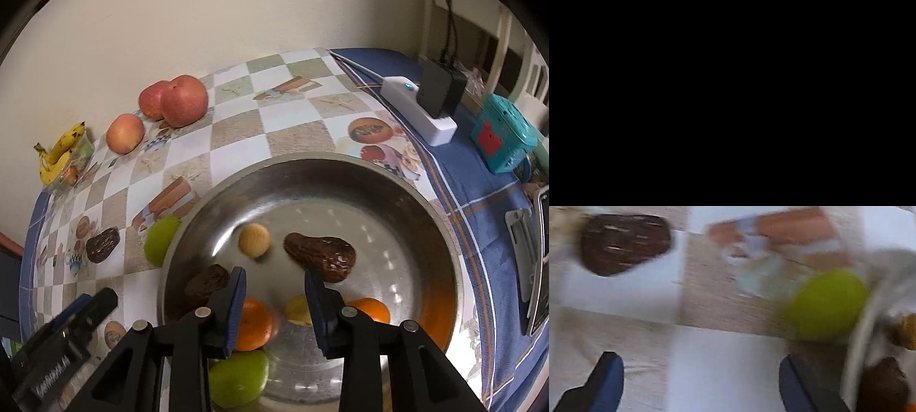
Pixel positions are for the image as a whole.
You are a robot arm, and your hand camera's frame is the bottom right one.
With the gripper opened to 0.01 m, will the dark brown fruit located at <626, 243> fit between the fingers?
No
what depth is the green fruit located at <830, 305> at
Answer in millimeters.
167 mm
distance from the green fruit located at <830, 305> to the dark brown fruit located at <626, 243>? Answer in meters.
0.113 m
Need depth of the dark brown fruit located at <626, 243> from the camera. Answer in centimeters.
17.0 cm
